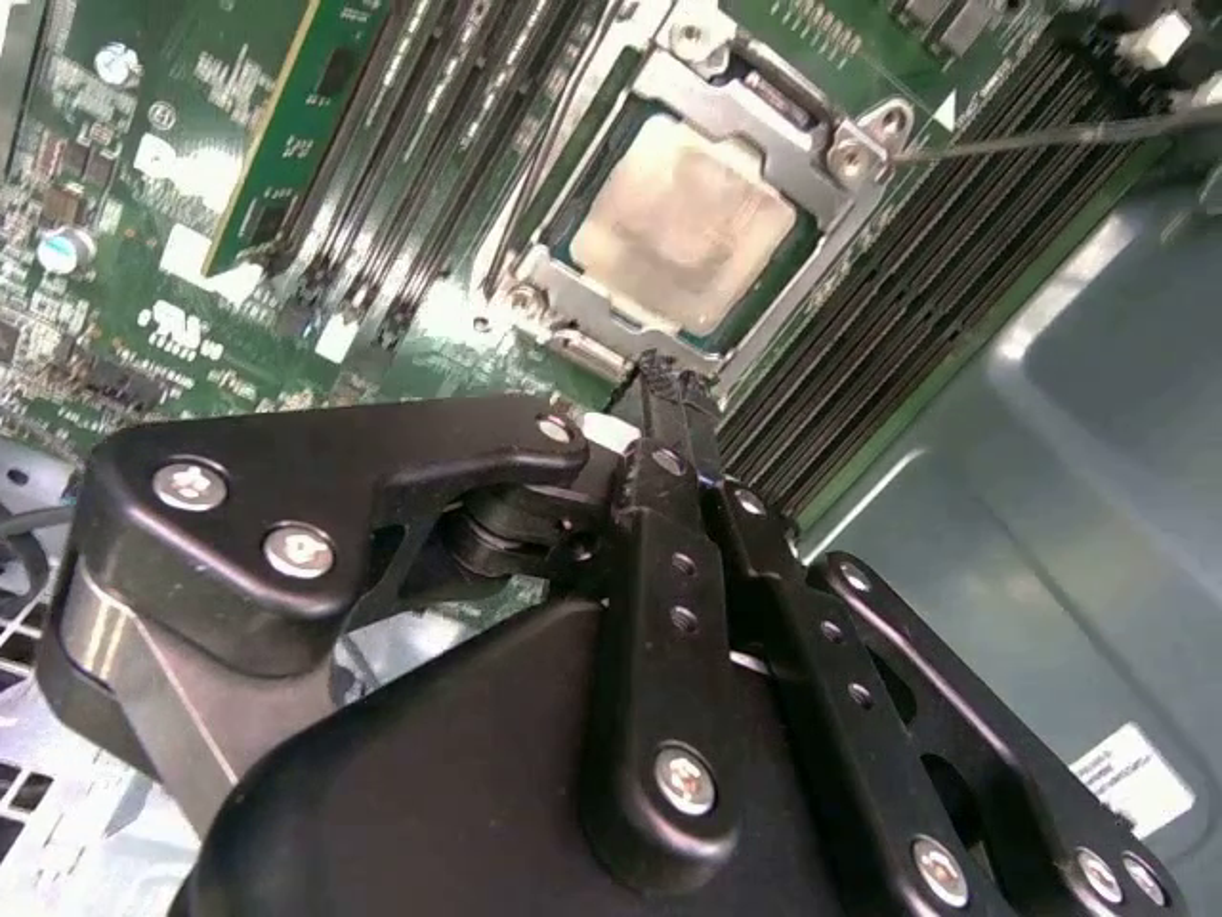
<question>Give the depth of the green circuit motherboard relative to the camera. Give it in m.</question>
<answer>about 0.175 m</answer>
